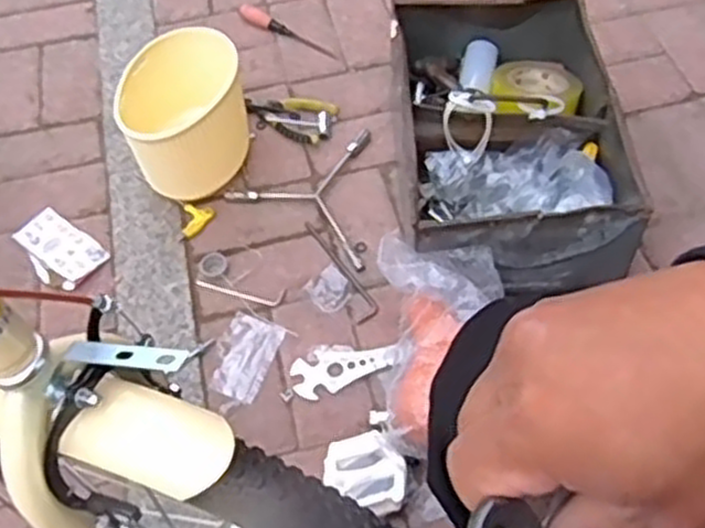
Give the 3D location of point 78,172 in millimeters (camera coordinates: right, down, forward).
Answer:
(-405, -136, 1194)

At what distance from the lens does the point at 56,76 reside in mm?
1298

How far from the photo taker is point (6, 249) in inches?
43.83

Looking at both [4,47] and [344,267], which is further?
[4,47]

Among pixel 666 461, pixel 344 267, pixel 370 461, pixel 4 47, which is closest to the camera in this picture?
pixel 666 461

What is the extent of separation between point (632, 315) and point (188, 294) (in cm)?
88.1

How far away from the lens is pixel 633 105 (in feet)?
4.080

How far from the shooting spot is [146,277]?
109.8 cm

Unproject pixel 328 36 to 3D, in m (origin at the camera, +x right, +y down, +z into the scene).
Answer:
(-0.041, -0.376, 1.331)

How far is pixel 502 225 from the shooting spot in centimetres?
95.1

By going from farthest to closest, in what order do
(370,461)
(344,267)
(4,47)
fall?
(4,47) → (344,267) → (370,461)

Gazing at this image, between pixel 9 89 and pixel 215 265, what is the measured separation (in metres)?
0.492

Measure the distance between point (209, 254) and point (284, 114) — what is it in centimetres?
25.9

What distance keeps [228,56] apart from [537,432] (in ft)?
3.210

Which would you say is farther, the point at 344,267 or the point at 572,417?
the point at 344,267

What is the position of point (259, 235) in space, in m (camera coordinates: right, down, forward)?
(-0.130, -0.041, 1.139)

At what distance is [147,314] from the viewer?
1065 millimetres

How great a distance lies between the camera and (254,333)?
104.9 centimetres

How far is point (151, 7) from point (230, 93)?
344 mm

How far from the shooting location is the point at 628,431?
0.246 meters

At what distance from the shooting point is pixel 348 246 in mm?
1121

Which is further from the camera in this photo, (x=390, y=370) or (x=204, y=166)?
(x=204, y=166)

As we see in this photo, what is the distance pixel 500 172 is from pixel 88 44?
0.741 m
